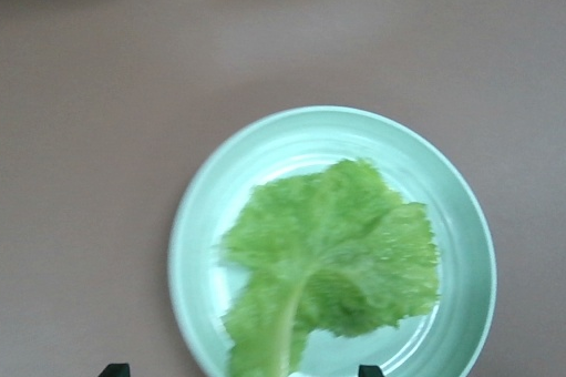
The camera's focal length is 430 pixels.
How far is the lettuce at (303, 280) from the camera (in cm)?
26.9
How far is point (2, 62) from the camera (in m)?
0.279
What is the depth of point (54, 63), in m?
0.284
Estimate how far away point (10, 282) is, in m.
0.252
